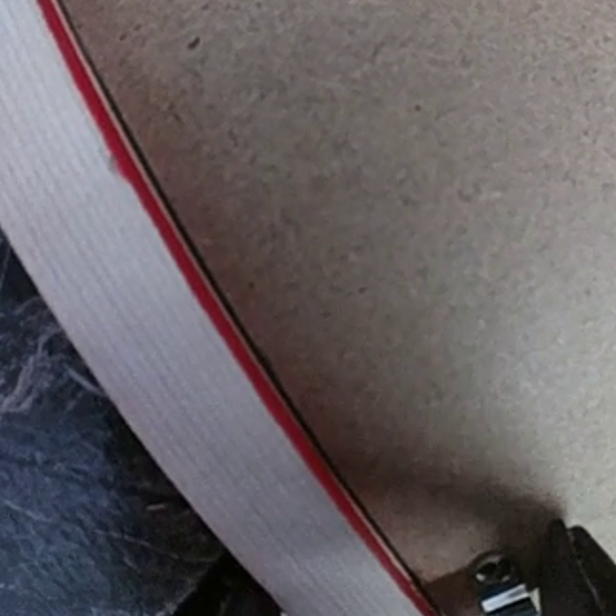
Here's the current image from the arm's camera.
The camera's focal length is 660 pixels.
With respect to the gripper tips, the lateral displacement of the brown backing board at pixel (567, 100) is 2.1 cm to the right.
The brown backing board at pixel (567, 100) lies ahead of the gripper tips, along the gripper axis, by 2.4 cm.
